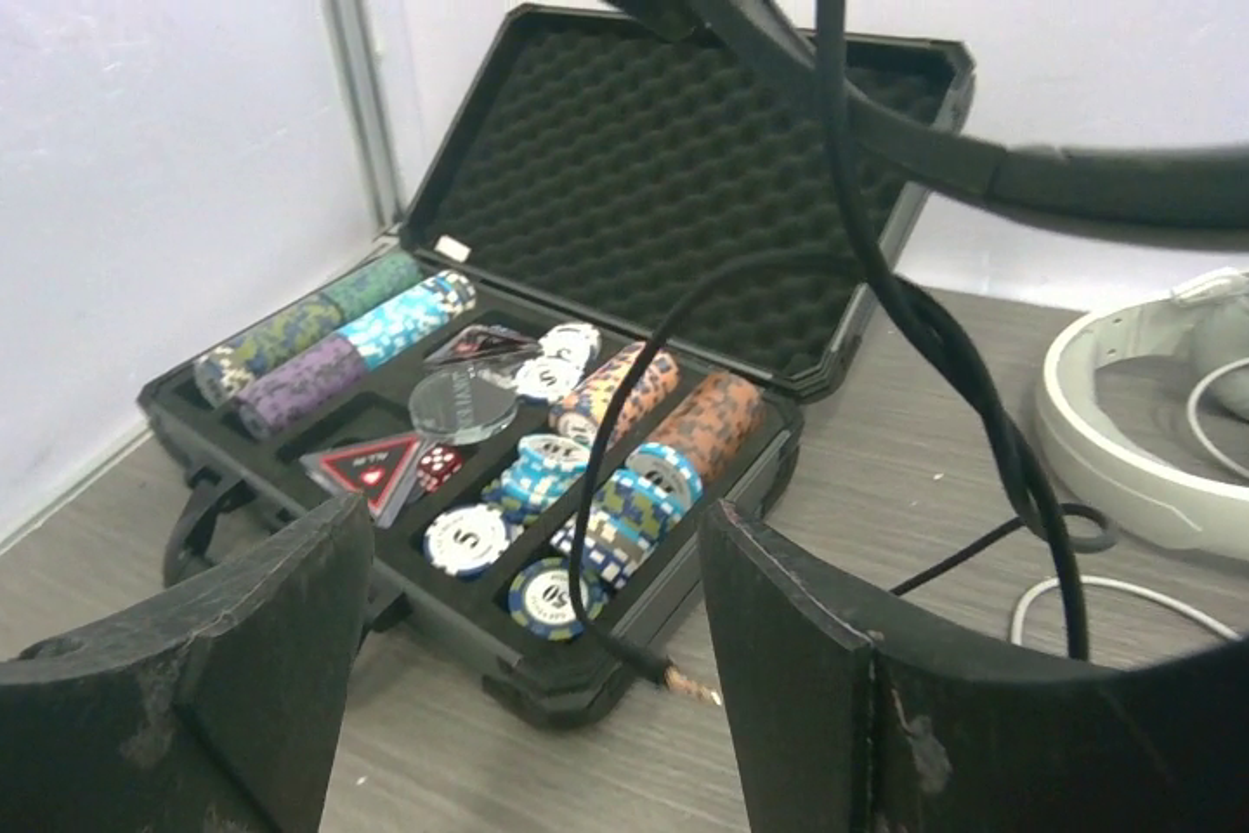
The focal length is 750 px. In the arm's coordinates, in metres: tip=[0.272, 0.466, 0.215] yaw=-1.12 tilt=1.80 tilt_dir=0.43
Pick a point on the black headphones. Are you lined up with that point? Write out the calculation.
Black headphones: pixel (1201, 198)
Where the gripper would land if lowered straight down: below the picture
Offset right in the picture ≈ 0.060 m
Offset up in the picture ≈ -0.053 m (measured parallel to the ground, though from here the point appears above the landing spot)
Picture right, in the arm's axes = (cos(yaw), sin(yaw)) = (cos(-1.12), sin(-1.12)) = (0.436, -0.900)
Picture up, in the arm's axes = (-sin(yaw), cos(yaw)) = (0.900, 0.436)
Move = offset right · picture right + offset up · picture up = 0.060 · (0.436, -0.900) + (-0.053) · (0.900, 0.436) = (-0.022, -0.077) m
Goal = tip + move = (0.272, 0.466) + (-0.022, -0.077) = (0.250, 0.389) m
Length of the move = √((-0.022)² + (-0.077)²) = 0.080 m
Lined up (within 0.02 m)? 0.080 ≥ 0.02, so no
